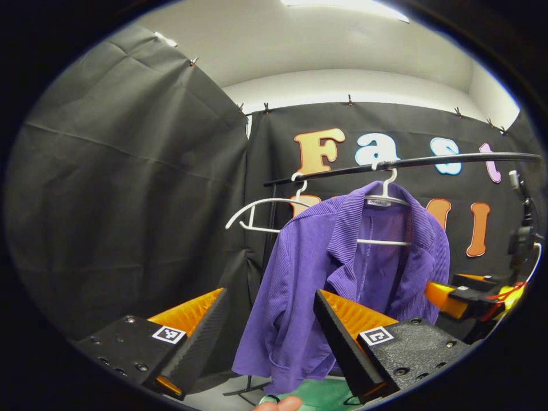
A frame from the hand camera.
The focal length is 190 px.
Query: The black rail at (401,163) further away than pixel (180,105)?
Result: no
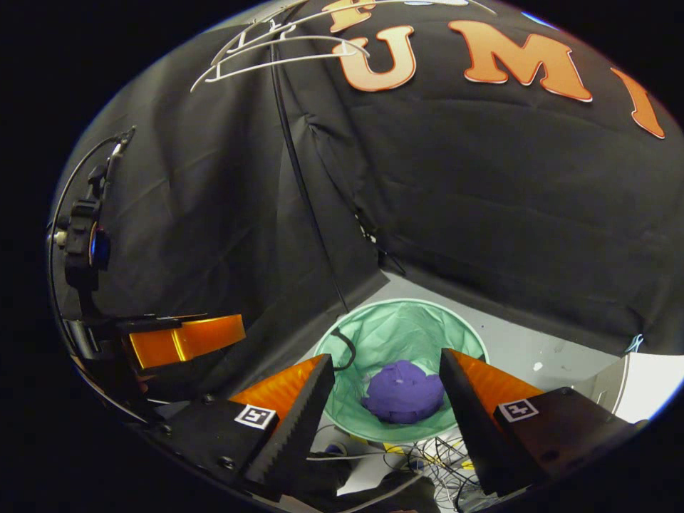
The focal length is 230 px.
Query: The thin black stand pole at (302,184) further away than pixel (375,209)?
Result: no
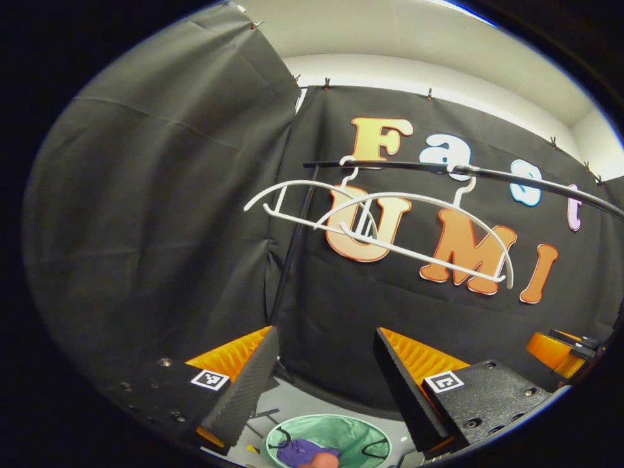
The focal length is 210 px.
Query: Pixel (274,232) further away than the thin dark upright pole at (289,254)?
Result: yes
